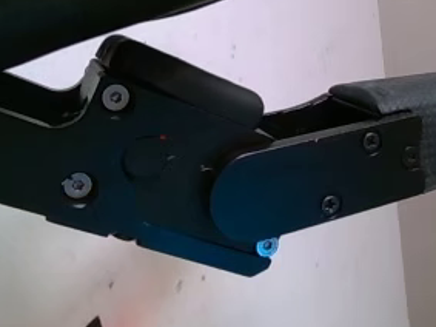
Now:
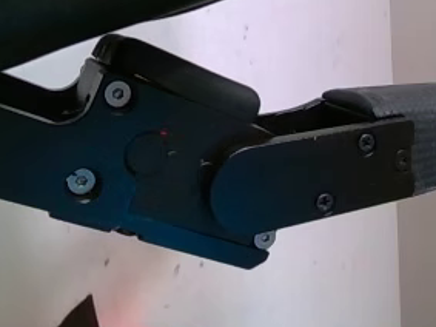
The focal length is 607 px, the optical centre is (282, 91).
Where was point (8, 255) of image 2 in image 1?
[16, 286]
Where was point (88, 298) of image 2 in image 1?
[96, 320]
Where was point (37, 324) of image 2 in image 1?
out of view
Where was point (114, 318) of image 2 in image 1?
out of view
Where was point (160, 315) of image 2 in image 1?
out of view
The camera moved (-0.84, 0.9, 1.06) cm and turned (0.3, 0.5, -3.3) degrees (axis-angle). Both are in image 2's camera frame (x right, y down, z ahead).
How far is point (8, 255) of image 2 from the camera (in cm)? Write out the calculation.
Match in image 1: (16, 286)
Lens distortion: small
Corrected for the turn = (16, 286) rotated by (-0.3, -0.5, 3.3) degrees = (-2, 274)
Parallax in y = 274 - 255 = 19 px
Pixels from centre = 274 - 91 = 183 px
Depth = (focal length * move down - pixels from centre * move ahead) / parallax = (607 * 0.9 - 183 * 1.06) / 19 = (546.3 - 193.98) / 19 = 352.32 / 19 = 18.5 cm
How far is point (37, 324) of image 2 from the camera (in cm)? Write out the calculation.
Match in image 1: out of view, so can't triangulate
Estimated depth ~ 19.8 cm
